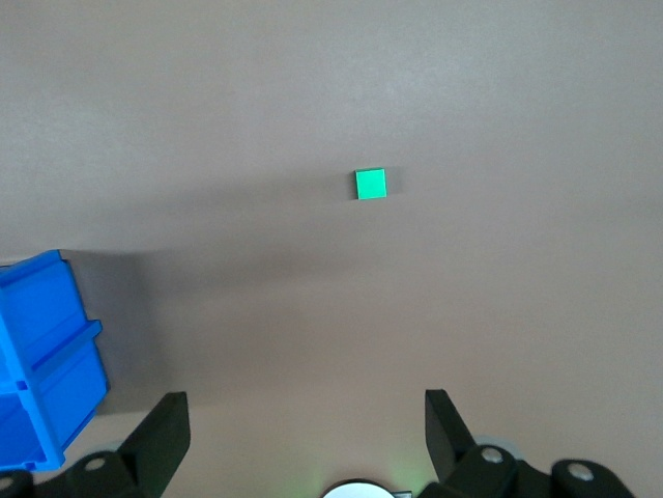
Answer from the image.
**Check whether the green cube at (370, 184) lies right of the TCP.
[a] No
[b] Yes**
b

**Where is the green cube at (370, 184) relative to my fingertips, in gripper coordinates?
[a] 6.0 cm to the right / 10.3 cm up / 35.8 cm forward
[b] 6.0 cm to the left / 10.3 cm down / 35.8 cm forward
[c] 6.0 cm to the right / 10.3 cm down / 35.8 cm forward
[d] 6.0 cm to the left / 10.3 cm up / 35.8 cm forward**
a

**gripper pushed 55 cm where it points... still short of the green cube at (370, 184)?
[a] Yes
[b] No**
b

